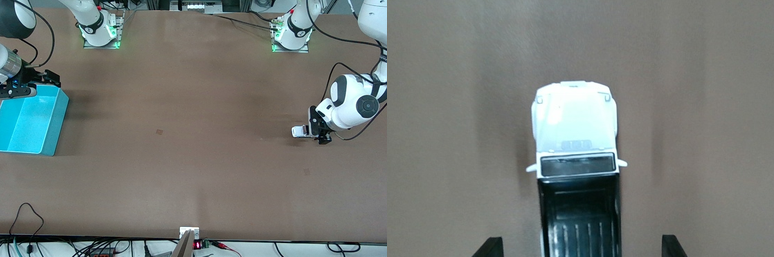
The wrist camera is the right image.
[request] Straight-line distance, gripper fingertips to the jeep toy at (575, 127) in centimetres?
[reply] Around 7.1 centimetres, I'd say.
